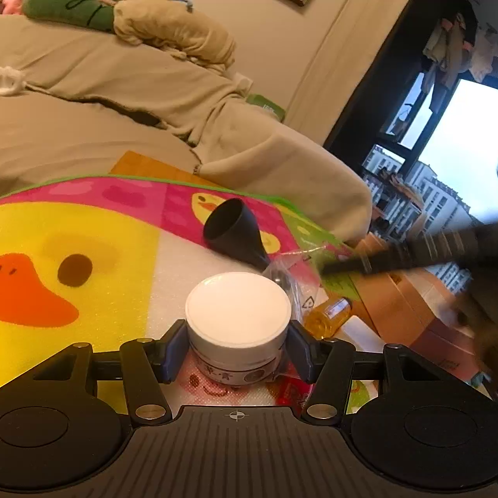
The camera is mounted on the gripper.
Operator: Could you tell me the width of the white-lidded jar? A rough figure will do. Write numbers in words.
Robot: four centimetres
